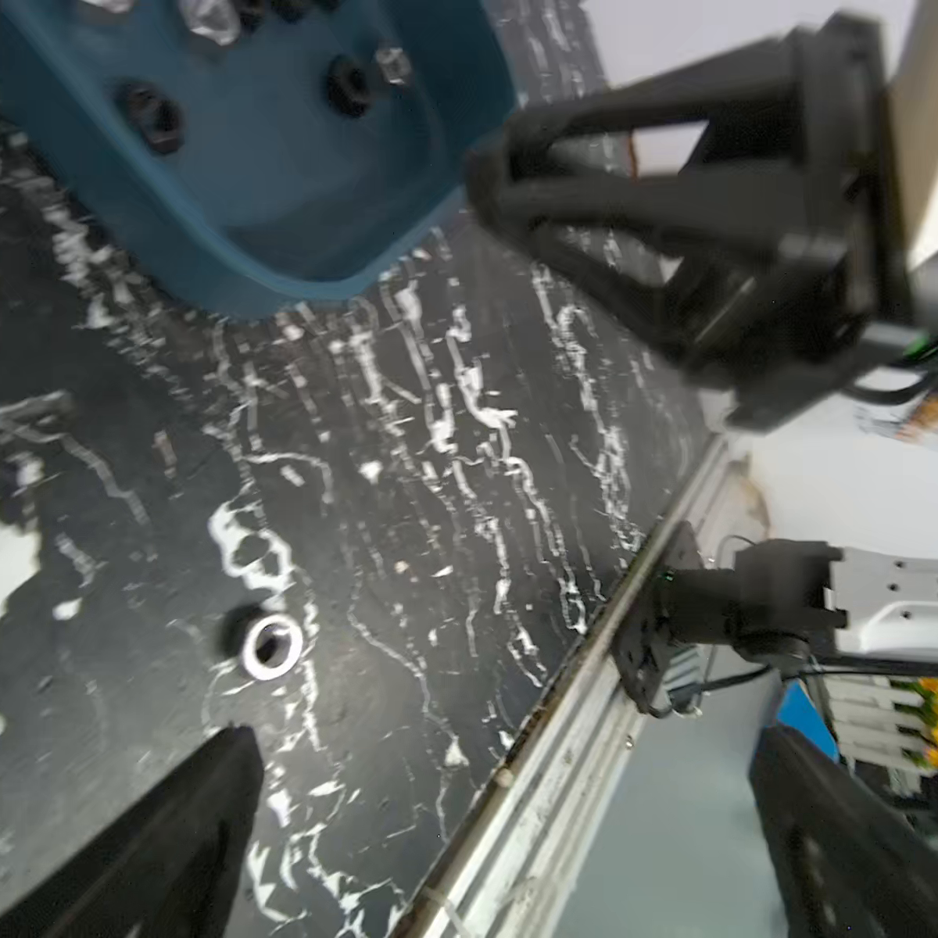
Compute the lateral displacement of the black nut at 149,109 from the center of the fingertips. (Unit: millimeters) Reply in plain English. 141 mm to the left or so.
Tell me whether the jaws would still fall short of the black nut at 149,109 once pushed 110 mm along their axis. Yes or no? Yes
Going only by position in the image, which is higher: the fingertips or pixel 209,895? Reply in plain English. The fingertips are higher in the image.
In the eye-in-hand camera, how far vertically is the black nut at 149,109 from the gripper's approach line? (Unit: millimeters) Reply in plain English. It's 110 mm up.
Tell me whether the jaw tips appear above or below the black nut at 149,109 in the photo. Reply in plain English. In the photo, the jaw tips are below the black nut at 149,109.
